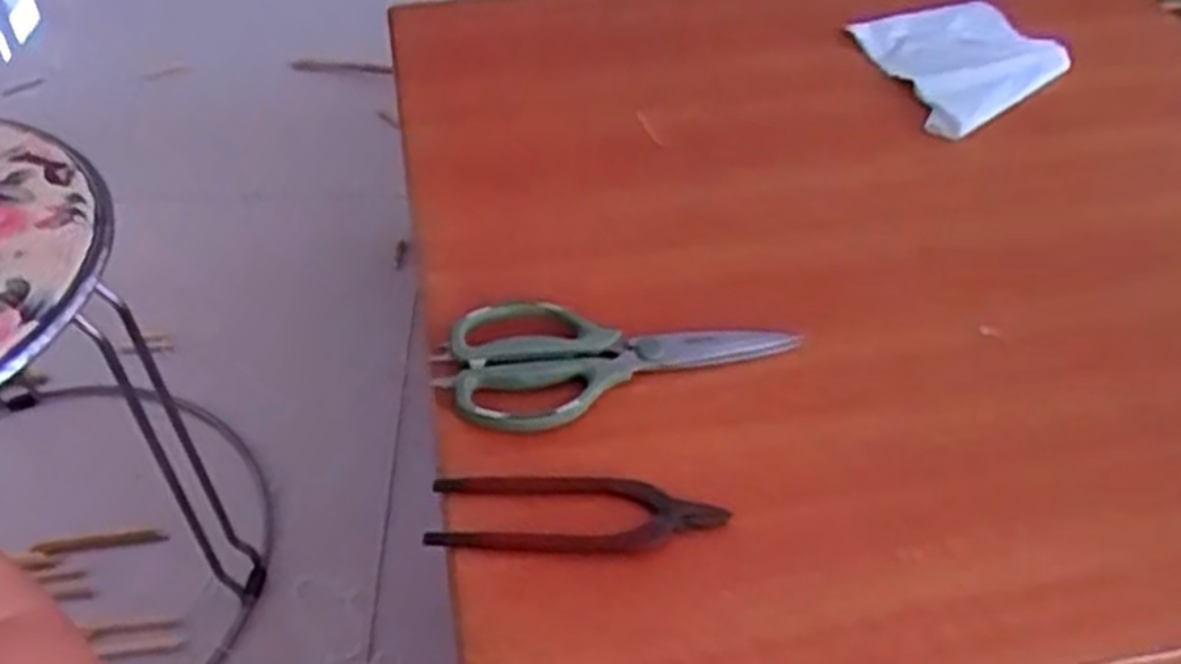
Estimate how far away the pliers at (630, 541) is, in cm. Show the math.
Edge pixels: (422, 543), (730, 512)
Real span across the line of sight ≈ 17.6 cm
Apparent span = √((730 - 422)² + (543 - 512)²) = 310 px
Focal length ≈ 1020 px
Distance = focal length · real span / apparent span = 1020 · 17.6 / 310 = 57.9 cm
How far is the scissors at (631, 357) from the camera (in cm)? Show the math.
Edge pixels: (446, 345), (798, 345)
Real span across the line of sight ≈ 22.2 cm
Apparent span = 798 - 446 = 352 px
Distance = focal length · real span / apparent span = 1020 · 22.2 / 352 = 64.3 cm
